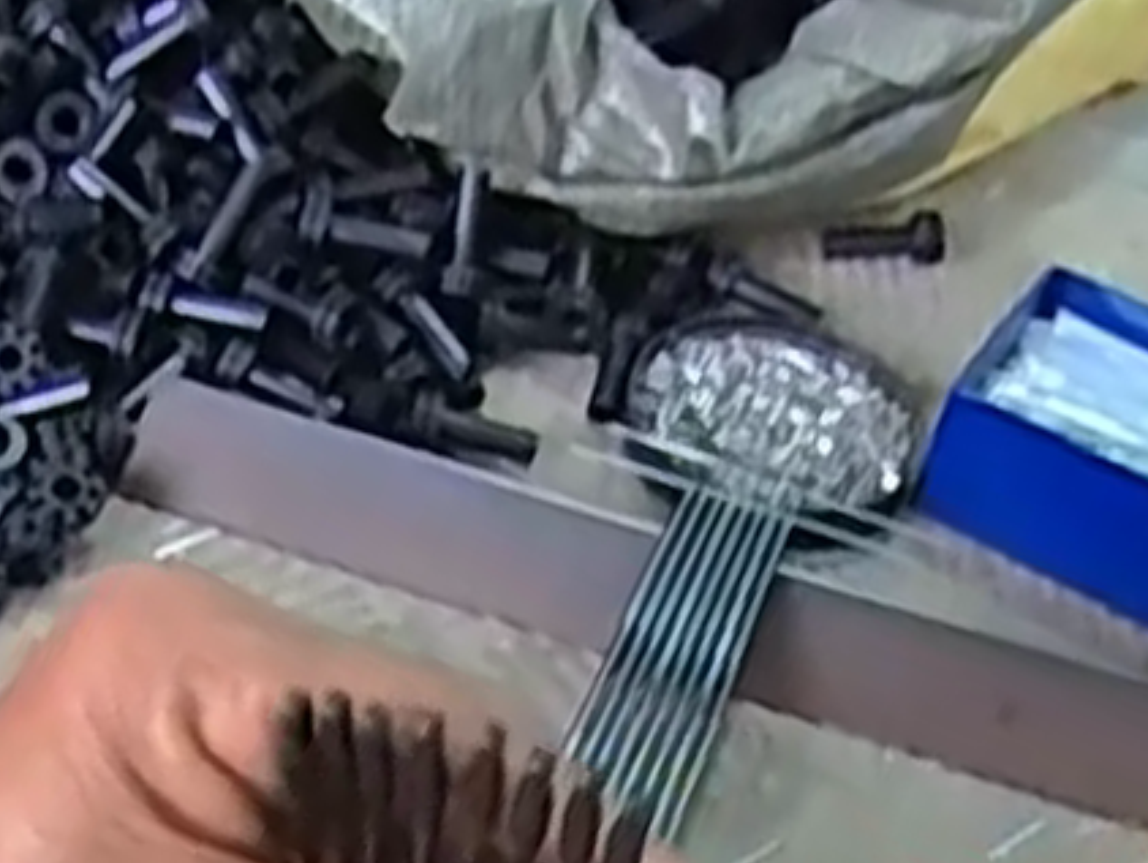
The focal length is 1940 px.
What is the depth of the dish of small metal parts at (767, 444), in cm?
56.7
